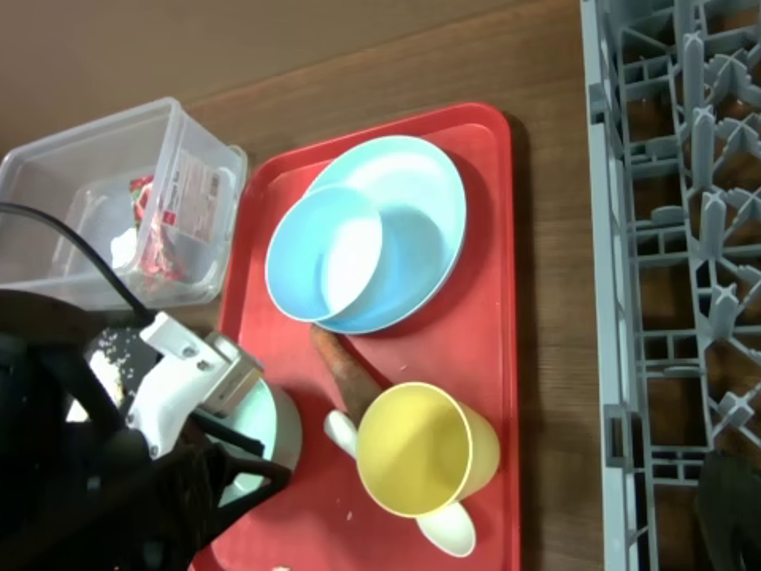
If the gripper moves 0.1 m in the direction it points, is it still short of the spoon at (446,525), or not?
yes
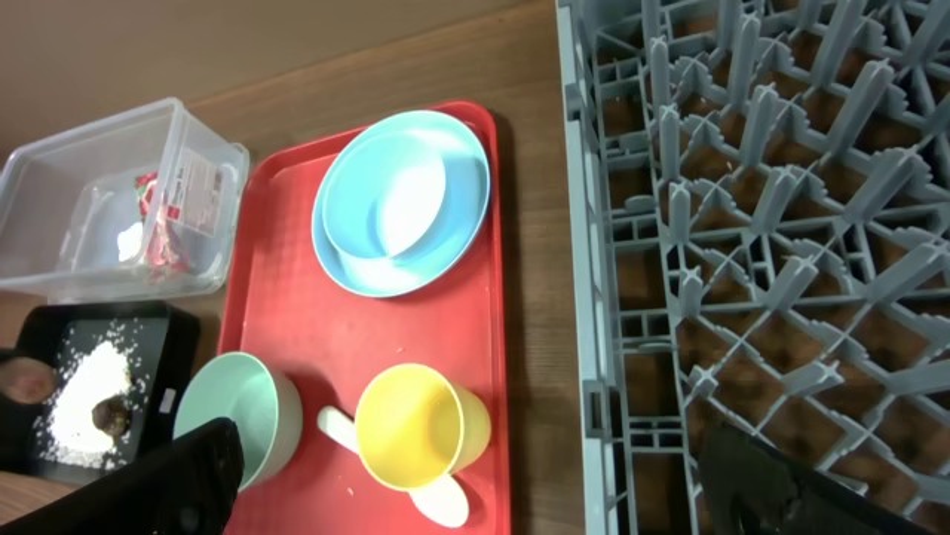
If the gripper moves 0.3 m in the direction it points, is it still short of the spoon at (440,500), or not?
no
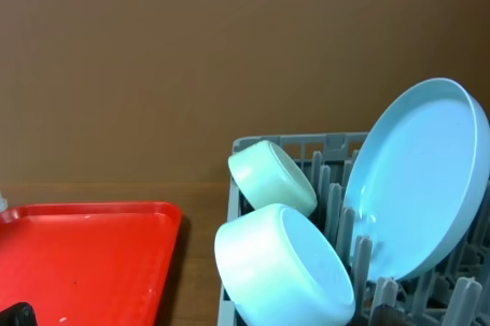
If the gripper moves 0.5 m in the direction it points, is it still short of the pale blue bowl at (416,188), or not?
no
